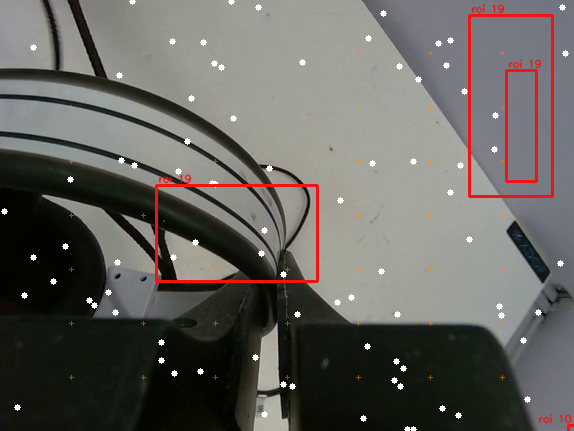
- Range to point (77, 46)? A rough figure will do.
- approximately 37 centimeters
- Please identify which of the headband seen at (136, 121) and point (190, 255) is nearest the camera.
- the headband seen at (136, 121)
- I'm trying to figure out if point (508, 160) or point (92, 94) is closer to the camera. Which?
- point (92, 94)
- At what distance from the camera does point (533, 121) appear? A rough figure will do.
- approximately 48 centimeters
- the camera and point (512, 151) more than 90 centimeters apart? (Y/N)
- N
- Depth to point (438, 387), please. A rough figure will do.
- approximately 3 centimeters
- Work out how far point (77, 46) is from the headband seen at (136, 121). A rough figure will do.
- approximately 38 centimeters
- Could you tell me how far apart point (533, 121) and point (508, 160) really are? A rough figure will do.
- approximately 7 centimeters
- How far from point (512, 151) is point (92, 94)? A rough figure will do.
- approximately 59 centimeters
